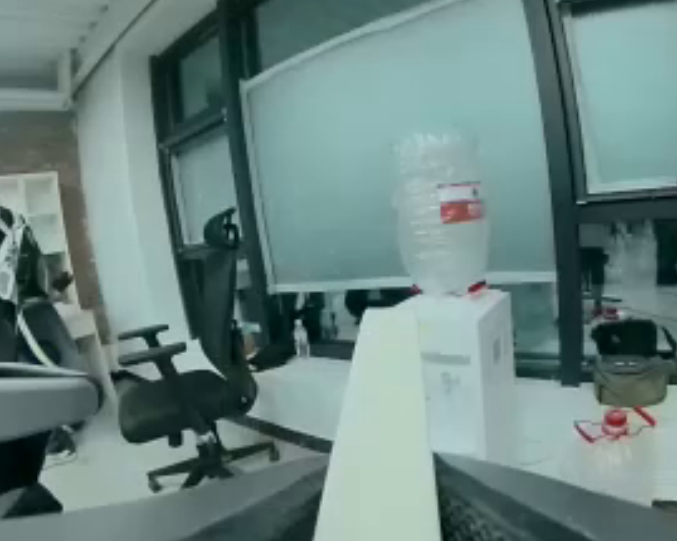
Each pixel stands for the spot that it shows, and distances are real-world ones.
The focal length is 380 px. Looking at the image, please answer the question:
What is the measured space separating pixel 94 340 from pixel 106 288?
0.602 meters

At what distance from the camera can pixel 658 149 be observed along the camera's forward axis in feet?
3.274

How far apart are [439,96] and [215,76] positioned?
5.411 ft

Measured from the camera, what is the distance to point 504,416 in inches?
40.43

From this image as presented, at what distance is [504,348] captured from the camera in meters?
1.024

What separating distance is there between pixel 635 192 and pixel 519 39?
0.727 metres

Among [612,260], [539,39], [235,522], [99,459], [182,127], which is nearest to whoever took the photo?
[235,522]

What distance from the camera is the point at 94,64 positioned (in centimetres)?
260.0

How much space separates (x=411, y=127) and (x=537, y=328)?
1062mm

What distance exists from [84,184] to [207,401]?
2.742m

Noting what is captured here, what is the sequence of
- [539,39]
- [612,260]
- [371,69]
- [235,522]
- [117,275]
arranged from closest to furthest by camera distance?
[235,522] < [539,39] < [612,260] < [371,69] < [117,275]

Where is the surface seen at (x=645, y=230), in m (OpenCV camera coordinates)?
(1.172, -0.154, 1.166)

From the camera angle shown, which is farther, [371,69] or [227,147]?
[227,147]

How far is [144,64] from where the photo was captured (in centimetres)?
255.8

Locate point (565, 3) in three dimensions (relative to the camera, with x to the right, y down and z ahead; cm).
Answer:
(79.6, -98.0, 104.4)

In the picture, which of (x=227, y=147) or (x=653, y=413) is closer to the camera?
(x=653, y=413)

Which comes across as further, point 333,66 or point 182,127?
point 182,127

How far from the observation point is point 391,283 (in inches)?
68.70

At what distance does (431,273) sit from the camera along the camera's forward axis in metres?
0.982

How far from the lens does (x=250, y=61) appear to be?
213.2cm

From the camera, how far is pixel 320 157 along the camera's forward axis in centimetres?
189.0

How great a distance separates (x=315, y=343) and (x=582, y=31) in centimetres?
199.9

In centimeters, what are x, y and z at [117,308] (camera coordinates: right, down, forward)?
(-193.5, 32.9, 311.1)
